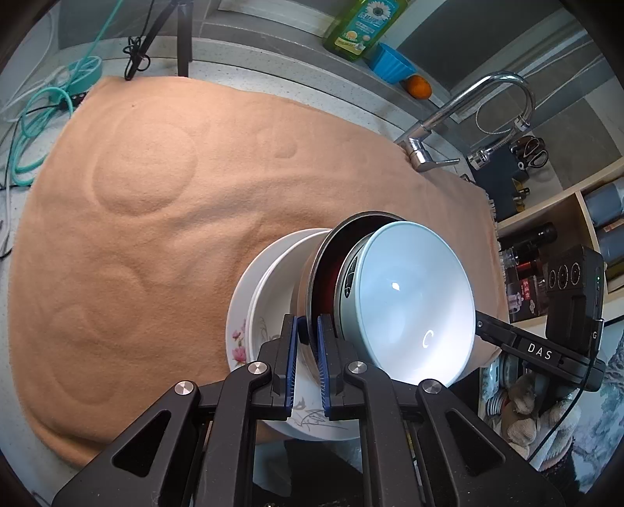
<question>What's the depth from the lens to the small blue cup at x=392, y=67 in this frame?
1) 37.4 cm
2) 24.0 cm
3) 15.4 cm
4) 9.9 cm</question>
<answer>1) 37.4 cm</answer>
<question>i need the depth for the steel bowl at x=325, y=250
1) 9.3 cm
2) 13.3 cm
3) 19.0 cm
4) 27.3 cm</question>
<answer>2) 13.3 cm</answer>
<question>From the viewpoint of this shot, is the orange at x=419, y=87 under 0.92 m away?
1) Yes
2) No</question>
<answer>1) Yes</answer>
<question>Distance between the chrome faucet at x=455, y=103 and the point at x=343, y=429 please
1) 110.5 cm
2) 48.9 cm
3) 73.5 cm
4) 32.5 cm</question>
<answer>2) 48.9 cm</answer>
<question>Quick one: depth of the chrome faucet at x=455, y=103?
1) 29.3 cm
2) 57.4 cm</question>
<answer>1) 29.3 cm</answer>
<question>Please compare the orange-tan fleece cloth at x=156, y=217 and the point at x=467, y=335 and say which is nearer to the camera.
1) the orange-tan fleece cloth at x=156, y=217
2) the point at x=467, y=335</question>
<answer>2) the point at x=467, y=335</answer>
